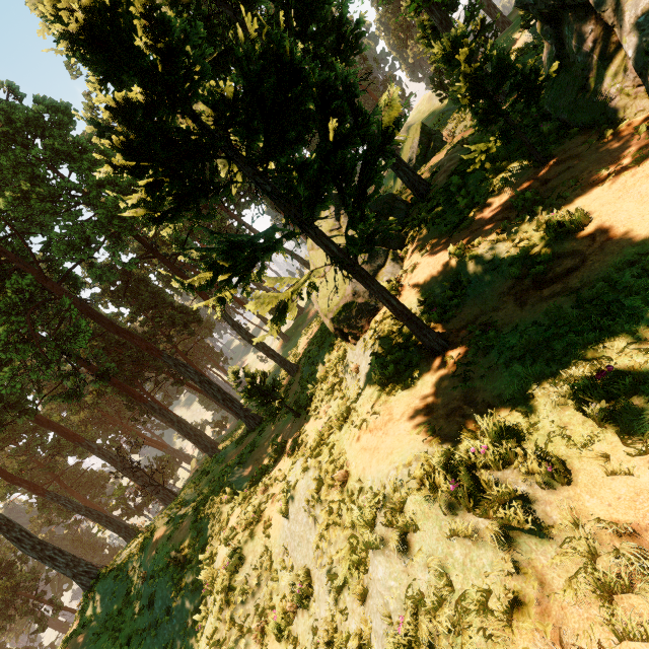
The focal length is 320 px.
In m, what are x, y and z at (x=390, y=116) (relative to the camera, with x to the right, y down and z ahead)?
(0.78, -2.45, 3.82)

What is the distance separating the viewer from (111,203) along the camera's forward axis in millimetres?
14844

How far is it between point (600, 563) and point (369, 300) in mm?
7534

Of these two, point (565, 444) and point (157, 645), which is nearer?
point (565, 444)

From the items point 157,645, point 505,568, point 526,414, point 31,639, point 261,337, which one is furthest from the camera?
point 31,639

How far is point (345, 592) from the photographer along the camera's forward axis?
17.1ft

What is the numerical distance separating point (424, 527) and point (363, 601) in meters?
2.07

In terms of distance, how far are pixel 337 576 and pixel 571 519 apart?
13.5 feet

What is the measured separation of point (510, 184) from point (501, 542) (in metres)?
8.37

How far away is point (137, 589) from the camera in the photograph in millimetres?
14109

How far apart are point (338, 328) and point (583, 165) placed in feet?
23.7

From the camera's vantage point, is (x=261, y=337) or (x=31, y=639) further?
(x=31, y=639)

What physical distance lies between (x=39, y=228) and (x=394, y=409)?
2181 cm

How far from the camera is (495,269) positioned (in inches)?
262

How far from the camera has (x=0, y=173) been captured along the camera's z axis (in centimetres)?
1575

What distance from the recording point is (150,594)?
1291cm

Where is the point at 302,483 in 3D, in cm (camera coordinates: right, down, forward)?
(-54, 392, 802)

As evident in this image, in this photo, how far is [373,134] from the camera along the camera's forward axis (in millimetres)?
4859

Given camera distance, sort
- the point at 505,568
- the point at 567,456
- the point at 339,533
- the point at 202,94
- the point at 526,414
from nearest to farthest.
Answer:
the point at 505,568 < the point at 567,456 < the point at 526,414 < the point at 202,94 < the point at 339,533

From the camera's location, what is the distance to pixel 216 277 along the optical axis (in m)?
5.35

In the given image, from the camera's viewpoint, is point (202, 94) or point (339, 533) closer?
point (202, 94)

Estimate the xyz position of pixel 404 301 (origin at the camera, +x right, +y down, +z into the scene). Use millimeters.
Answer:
(2097, -601, 8547)

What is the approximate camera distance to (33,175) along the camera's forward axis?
55.4 feet
